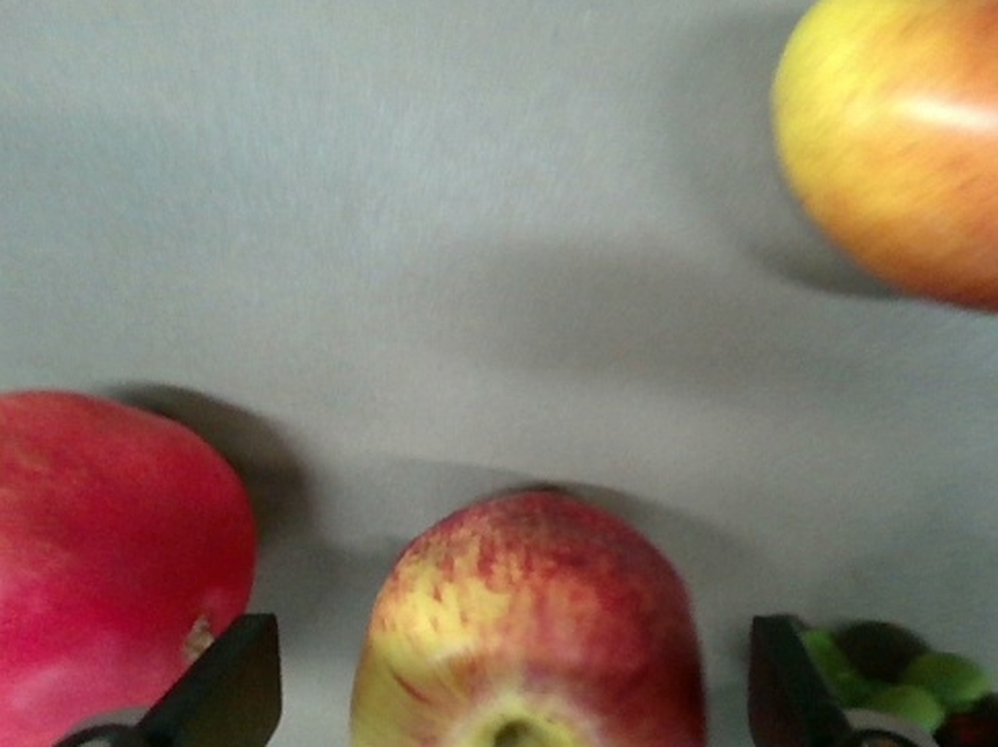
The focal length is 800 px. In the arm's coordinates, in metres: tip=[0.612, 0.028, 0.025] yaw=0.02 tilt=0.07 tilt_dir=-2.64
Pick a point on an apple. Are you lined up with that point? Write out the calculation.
Apple: at (527, 671)
Where the gripper would land: (514, 662)
Error right in the image ≈ 0.006 m
Error up in the image ≈ 0.015 m
Image right, in the arm's axes = (cos(yaw), sin(yaw)) = (cos(0.02), sin(0.02)) = (1.000, 0.020)
Image up, in the arm's axes = (-sin(yaw), cos(yaw)) = (-0.020, 1.000)
Move = error right × image right + error up × image up = 0.006 × (1.000, 0.020) + 0.015 × (-0.020, 1.000) = (0.006, 0.015) m
New position = tip + move = (0.612, 0.028) + (0.006, 0.015) = (0.618, 0.043) m
Length of the move = √(0.006² + 0.015²) = 0.016 m
Lined up (within 0.02 m)? 0.016 < 0.02, so yes
